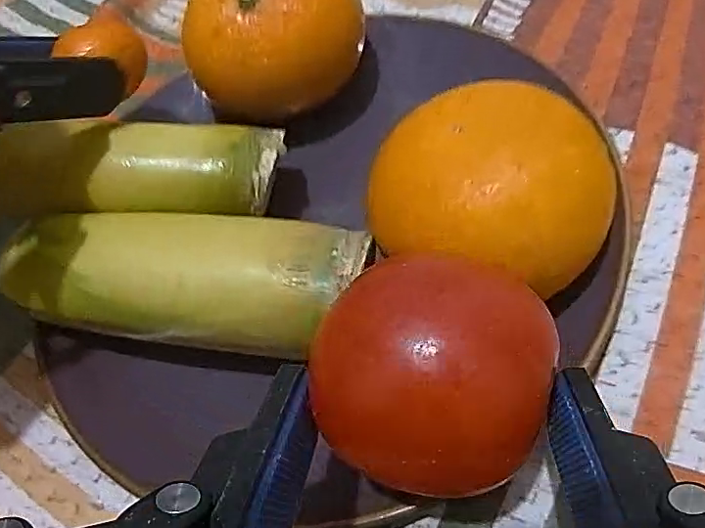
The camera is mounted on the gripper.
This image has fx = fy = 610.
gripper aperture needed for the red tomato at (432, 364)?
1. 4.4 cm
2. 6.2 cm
1
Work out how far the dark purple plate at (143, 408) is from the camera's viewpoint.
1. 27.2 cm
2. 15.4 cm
2
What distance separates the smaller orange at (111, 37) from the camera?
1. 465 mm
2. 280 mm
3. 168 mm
3
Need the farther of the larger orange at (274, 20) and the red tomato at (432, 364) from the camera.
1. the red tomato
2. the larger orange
2
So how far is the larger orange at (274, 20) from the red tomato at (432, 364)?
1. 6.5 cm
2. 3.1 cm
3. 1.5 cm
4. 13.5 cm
4
